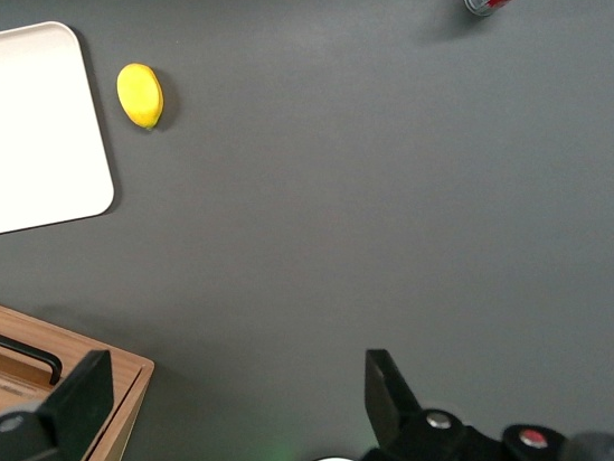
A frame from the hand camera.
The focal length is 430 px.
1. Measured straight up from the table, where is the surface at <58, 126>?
Approximately 0.0 cm
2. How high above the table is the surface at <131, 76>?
Approximately 3.8 cm
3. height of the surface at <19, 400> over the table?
Approximately 17.5 cm
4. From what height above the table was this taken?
Approximately 62.0 cm
